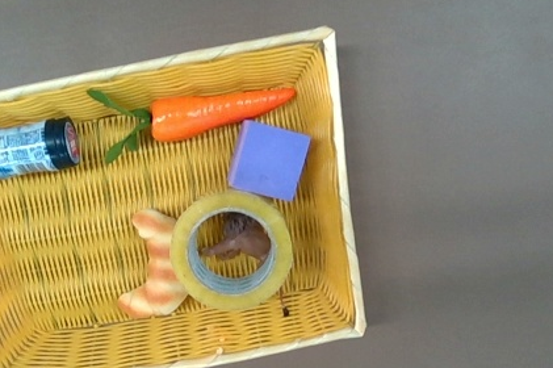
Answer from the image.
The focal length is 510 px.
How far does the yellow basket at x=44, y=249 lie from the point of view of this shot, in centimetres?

54.1 centimetres

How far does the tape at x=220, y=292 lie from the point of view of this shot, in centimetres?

47.6 centimetres

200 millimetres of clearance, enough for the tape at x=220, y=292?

yes

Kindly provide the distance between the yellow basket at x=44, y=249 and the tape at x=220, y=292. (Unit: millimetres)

206 millimetres

